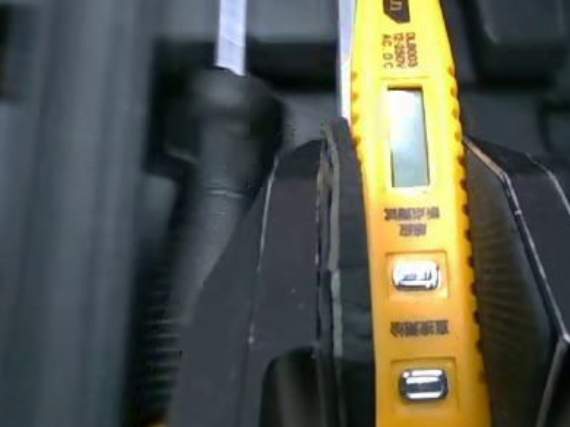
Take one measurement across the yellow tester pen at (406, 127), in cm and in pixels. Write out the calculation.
Actual size ≈ 1.7 cm
Opposite edges: (353, 132), (459, 123)
Apparent size = sqrt((459 - 353)^2 + (132 - 123)^2) = 106 px
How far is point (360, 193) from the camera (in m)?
0.08
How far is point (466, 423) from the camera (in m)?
0.08
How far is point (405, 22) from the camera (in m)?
0.10
